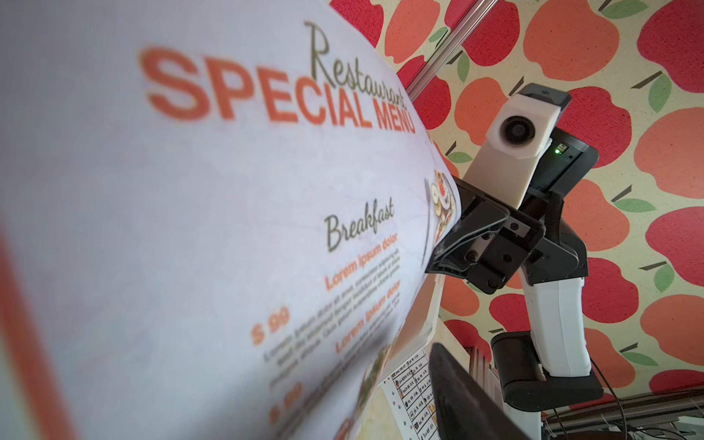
sideways alignment to the menu near x=231, y=197: 2.1 cm left.
the menu near x=231, y=197 distance from viewpoint: 4.5 cm.
